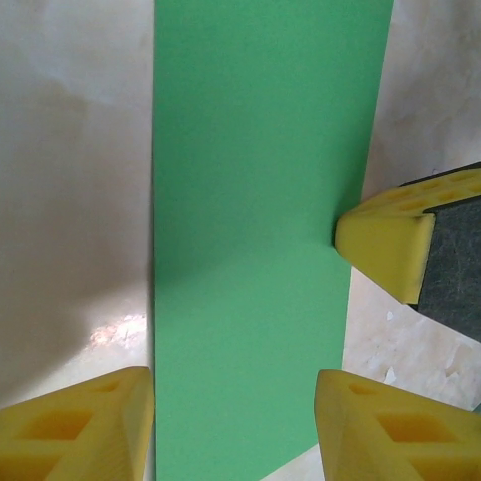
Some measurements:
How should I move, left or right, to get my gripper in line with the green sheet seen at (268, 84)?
Right
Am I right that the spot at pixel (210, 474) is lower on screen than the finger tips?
Yes
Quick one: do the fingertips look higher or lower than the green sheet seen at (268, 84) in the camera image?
Lower
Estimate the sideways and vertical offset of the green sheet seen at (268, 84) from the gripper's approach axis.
Right by 1.0 centimeters / up by 6.3 centimeters
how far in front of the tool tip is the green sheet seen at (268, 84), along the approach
6.5 centimeters
